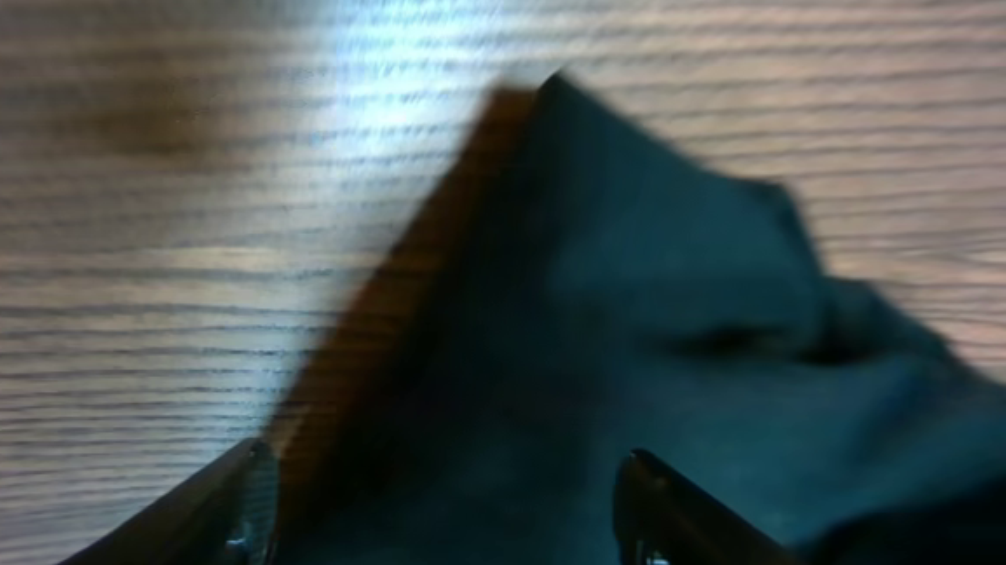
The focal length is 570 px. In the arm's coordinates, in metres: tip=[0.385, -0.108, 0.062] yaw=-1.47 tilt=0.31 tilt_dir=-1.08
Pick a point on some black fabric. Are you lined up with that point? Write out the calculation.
Black fabric: pixel (640, 304)
Where the gripper would land: (375, 310)
Error right in the picture ≈ 0.073 m
Error up in the picture ≈ 0.002 m
Picture right, in the arm's axes = (cos(yaw), sin(yaw)) = (cos(-1.47), sin(-1.47)) = (0.101, -0.995)
Picture up, in the arm's axes = (-sin(yaw), cos(yaw)) = (0.995, 0.101)
Move = error right × picture right + error up × picture up = 0.073 × (0.101, -0.995) + 0.002 × (0.995, 0.101) = (0.009, -0.072) m
Goal = tip + move = (0.385, -0.108) + (0.009, -0.072) = (0.394, -0.180) m
Distance to move = √(0.009² + (-0.072)²) = 0.073 m
Lined up (within 0.02 m)? 0.073 ≥ 0.02, so no
